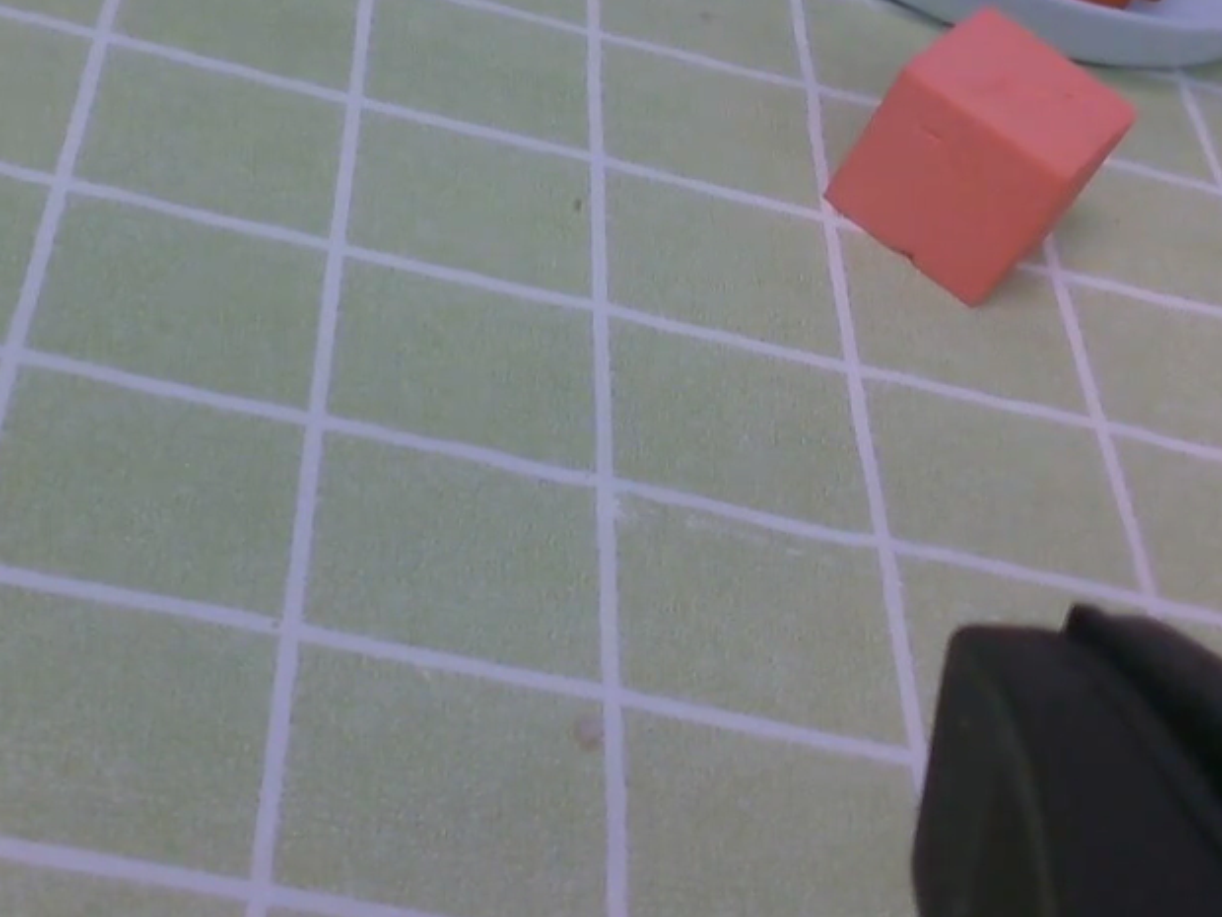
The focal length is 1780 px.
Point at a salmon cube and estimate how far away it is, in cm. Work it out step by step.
Location: (976, 150)
Endpoints: (903, 255), (1052, 48)
Span in pixels = √((1052 - 903)² + (255 - 48)²) = 255 px
Actual span ≈ 4.7 cm
Distance = focal length × actual span / span in pixels = 1780 × 4.7 / 255 = 32.8 cm
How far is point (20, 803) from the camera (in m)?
0.21
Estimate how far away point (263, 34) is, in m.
0.32
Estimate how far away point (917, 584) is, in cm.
27.2
